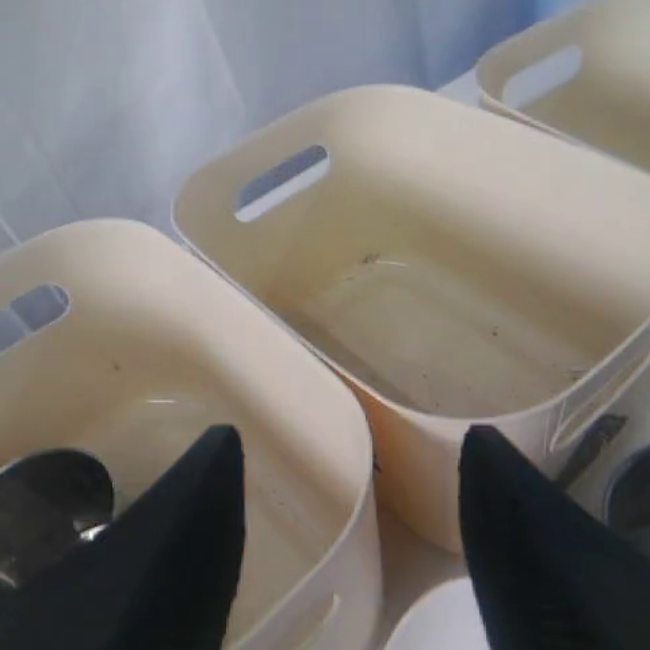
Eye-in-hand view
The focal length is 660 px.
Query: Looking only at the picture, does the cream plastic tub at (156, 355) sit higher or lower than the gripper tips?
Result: The cream plastic tub at (156, 355) is higher in the picture.
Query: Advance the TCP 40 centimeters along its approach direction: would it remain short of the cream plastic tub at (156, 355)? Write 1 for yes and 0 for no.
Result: 0
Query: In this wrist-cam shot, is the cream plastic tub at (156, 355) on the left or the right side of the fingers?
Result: Should be left.
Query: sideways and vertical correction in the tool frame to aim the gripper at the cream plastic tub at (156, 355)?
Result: It's 11.9 centimeters to the left and 11.1 centimeters down in the gripper's frame.
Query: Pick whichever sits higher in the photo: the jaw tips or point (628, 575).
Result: The jaw tips are higher in the photo.
